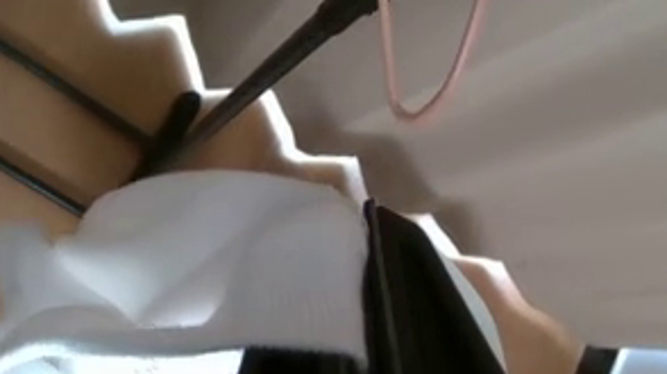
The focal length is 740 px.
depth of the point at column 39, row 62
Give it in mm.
Approx. 1206 mm

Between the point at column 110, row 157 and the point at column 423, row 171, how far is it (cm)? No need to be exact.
Approx. 53 cm

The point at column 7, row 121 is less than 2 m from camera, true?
Yep

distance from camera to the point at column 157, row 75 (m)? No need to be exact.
Approx. 1.30 m

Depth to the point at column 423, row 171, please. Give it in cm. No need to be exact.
Approx. 125 cm

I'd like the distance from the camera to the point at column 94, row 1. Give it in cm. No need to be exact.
Approx. 127 cm

